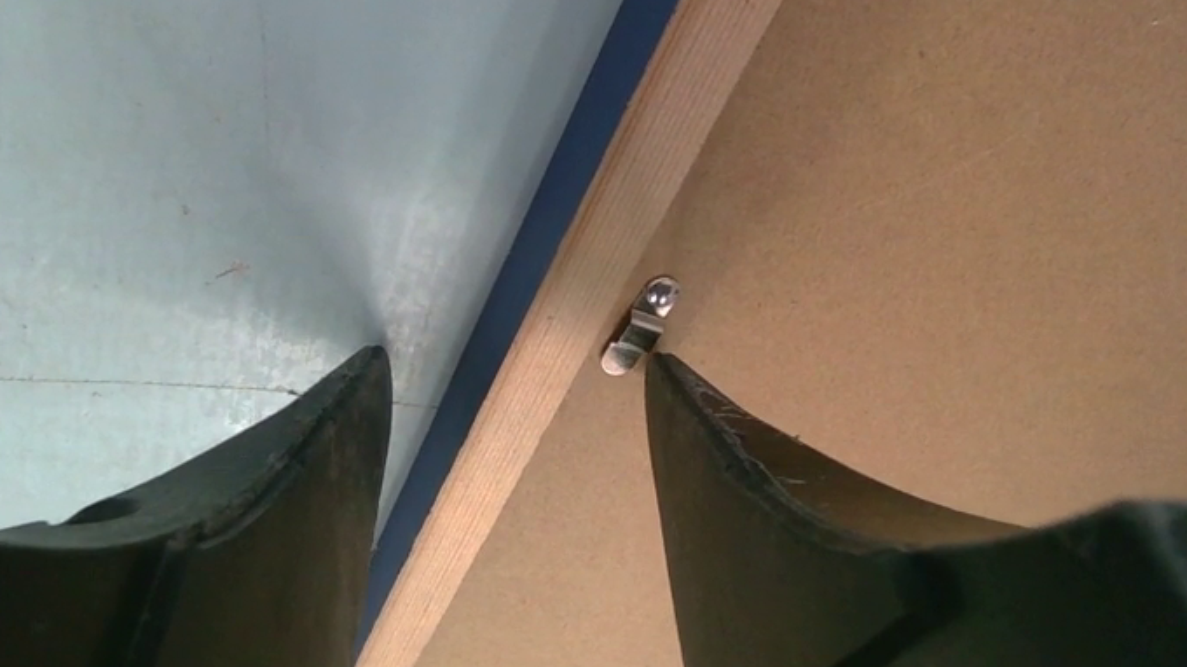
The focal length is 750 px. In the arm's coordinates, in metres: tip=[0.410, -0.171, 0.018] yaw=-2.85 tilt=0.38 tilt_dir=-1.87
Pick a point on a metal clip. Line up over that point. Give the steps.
Metal clip: pixel (639, 330)
Going straight down, the gripper lands at: (517, 370)
Offset right in the image ≈ 0.026 m
Offset up in the image ≈ 0.004 m
Image right, in the arm's axes = (cos(yaw), sin(yaw)) = (cos(-2.85), sin(-2.85)) = (-0.958, -0.287)
Image up, in the arm's axes = (-sin(yaw), cos(yaw)) = (0.287, -0.958)
Move = offset right · image right + offset up · image up = 0.026 · (-0.958, -0.287) + 0.004 · (0.287, -0.958) = (-0.024, -0.011) m
Goal = tip + move = (0.410, -0.171) + (-0.024, -0.011) = (0.386, -0.182) m
Distance to move = √((-0.024)² + (-0.011)²) = 0.026 m
Already lined up (within 0.02 m)? 0.026 ≥ 0.02, so no
